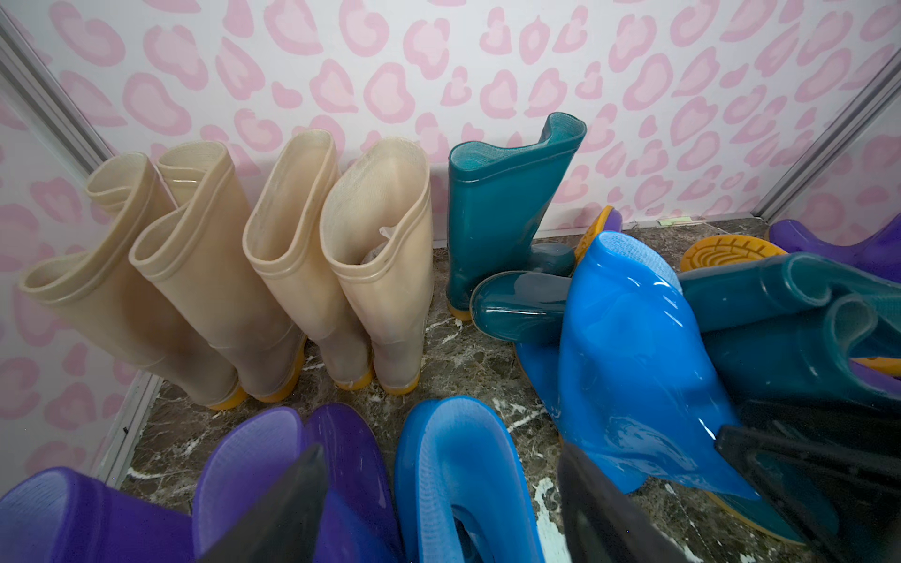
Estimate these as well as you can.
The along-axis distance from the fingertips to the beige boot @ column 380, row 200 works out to 10.5 inches.
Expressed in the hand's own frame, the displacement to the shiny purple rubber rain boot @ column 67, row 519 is 5.8 inches left, 1.8 inches down and 0.3 inches forward.
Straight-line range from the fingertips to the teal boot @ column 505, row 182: 10.5 inches.
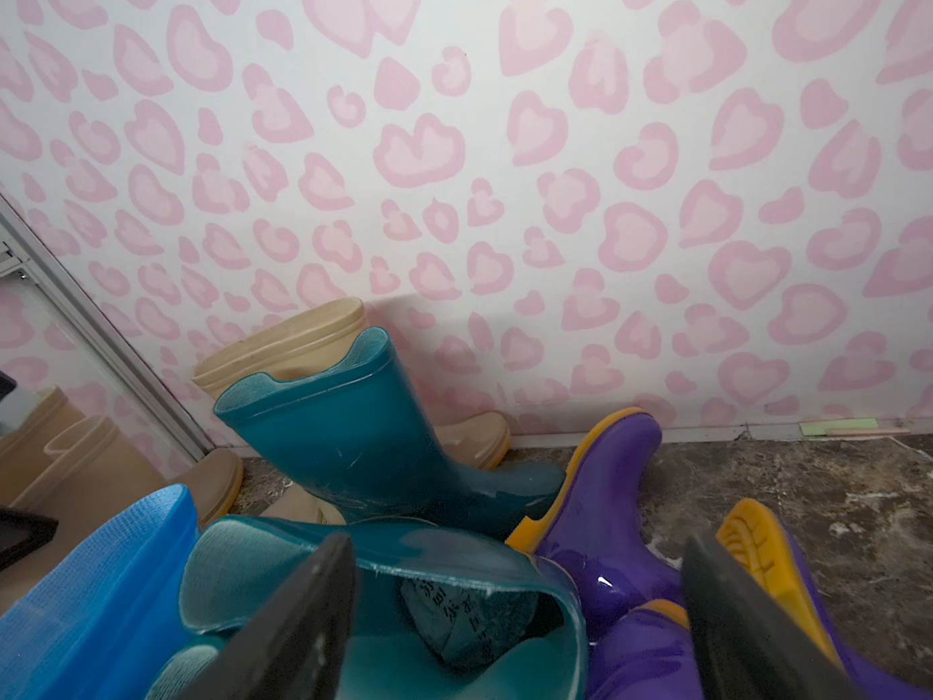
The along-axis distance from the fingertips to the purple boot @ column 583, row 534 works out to 8.5 inches.
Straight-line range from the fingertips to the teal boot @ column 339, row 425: 12.8 inches.
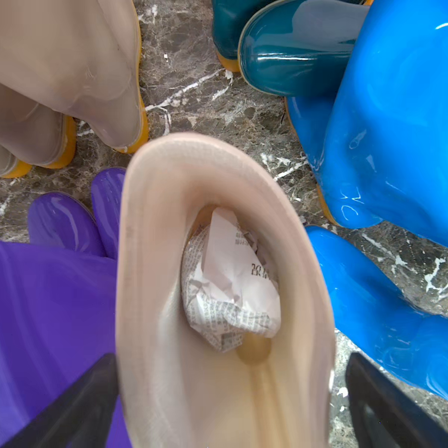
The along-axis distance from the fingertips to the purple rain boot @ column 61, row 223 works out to 8.9 inches.
